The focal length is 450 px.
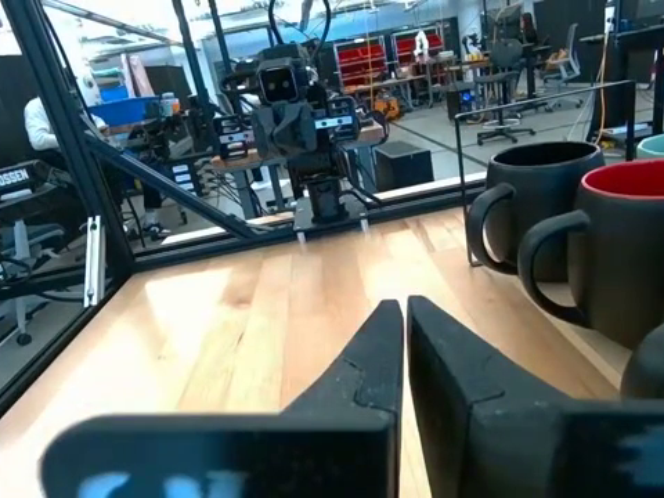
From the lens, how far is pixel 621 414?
35mm

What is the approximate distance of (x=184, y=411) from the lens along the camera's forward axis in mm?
395

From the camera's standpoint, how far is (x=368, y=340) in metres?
0.082

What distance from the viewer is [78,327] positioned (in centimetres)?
61.5

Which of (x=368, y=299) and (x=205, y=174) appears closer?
(x=368, y=299)

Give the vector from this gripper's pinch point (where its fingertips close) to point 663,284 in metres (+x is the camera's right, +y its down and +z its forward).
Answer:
(0.188, 0.003, 0.157)

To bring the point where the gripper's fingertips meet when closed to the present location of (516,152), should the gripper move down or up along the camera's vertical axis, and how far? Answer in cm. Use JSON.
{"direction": "up", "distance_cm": 10.7}

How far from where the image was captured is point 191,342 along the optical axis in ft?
1.672

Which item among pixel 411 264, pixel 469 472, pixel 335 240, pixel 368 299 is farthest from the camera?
pixel 335 240

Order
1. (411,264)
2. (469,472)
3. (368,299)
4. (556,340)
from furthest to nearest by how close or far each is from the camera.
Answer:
(411,264) > (368,299) > (556,340) > (469,472)

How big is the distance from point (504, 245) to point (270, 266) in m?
0.379

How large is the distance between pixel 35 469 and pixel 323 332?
0.866 ft

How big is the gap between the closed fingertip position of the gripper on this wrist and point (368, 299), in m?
0.411

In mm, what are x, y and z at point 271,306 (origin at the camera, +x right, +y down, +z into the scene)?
(-73, 70, 554)

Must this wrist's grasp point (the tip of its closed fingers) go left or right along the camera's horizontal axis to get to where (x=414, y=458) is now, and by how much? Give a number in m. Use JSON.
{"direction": "right", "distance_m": 0.038}

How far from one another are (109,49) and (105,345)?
154.80 inches

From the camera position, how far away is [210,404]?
0.397 m

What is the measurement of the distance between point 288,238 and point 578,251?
52.7 centimetres

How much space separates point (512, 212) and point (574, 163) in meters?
0.060

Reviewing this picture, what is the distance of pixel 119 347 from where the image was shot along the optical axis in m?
0.533

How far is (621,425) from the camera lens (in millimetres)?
34

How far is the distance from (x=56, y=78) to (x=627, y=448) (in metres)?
0.824

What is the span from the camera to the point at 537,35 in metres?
4.295

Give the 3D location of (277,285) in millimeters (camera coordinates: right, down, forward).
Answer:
(-72, 49, 608)

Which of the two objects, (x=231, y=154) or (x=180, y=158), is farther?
(x=180, y=158)

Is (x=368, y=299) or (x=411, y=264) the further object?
(x=411, y=264)

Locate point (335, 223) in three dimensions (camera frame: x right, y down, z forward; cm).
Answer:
(0.7, -4.2, 74.8)
